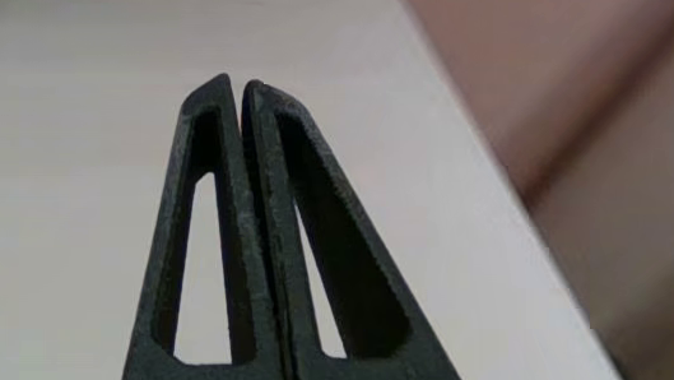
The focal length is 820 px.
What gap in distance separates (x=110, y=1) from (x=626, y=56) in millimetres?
581

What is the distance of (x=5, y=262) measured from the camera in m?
0.348

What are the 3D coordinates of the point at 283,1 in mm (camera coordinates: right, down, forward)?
(-36, -123, 532)

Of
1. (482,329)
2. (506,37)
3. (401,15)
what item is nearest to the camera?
(482,329)

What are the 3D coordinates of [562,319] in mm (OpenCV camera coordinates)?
(110, 64, 444)

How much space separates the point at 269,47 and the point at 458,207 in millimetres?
145

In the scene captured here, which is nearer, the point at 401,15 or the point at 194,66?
the point at 194,66

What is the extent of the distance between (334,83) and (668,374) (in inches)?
30.38

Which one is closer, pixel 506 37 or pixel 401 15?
pixel 401 15

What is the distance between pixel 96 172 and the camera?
0.395m

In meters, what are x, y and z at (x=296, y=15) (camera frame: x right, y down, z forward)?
(-0.028, -0.112, 0.527)

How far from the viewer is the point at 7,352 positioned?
0.324 meters

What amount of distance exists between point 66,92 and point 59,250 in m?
0.101

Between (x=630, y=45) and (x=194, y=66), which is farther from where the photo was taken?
(x=630, y=45)

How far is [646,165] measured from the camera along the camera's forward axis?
0.885 meters

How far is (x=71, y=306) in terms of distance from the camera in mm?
348

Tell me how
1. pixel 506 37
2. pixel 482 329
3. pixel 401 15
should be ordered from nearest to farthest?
pixel 482 329 → pixel 401 15 → pixel 506 37

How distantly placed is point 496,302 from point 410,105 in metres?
0.135

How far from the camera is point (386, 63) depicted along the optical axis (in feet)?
1.728

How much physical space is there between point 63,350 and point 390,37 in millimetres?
307

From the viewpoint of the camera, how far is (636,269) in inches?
35.48

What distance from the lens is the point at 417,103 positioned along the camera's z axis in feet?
1.677

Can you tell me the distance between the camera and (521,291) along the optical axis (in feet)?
1.464
